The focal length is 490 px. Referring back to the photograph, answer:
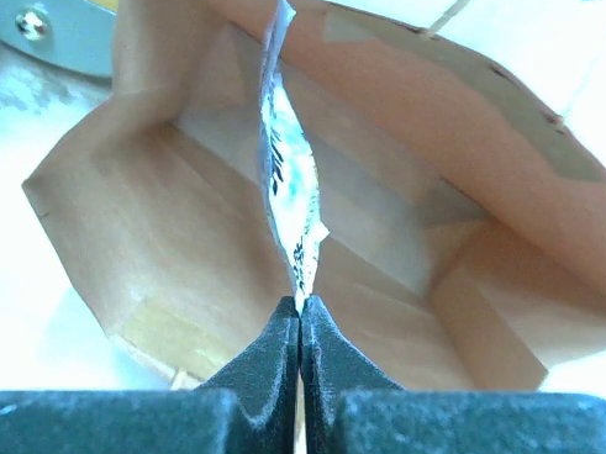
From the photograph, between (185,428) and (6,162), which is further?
(6,162)

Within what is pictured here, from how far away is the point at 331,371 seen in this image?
3.38 inches

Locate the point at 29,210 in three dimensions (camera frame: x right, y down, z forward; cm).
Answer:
(-20.6, -1.2, 36.3)

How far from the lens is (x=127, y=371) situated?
335mm

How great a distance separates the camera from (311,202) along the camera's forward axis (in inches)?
5.73

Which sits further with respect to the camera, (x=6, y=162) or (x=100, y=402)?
(x=6, y=162)

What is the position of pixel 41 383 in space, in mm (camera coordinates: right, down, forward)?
(-170, 101, 307)

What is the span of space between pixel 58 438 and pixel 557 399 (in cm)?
3.5

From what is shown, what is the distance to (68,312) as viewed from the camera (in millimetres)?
338

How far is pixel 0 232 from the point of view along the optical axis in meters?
0.345

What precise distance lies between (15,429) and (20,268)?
14.00 inches

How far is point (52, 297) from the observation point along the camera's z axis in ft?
1.109

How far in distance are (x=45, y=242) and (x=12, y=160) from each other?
2.93 inches

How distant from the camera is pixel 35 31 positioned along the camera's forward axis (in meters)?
0.385

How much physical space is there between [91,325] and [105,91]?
0.226 meters

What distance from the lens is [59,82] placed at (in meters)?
0.434

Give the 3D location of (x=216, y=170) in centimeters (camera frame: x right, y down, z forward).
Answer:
(-6.7, -4.3, 38.1)

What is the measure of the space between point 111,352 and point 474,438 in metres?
0.347

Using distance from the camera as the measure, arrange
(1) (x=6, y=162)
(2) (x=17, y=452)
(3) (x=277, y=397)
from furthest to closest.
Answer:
(1) (x=6, y=162) → (3) (x=277, y=397) → (2) (x=17, y=452)

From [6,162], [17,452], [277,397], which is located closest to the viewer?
[17,452]

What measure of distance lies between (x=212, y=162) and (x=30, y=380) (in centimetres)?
19.9

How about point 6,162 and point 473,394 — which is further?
point 6,162

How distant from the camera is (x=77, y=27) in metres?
0.382
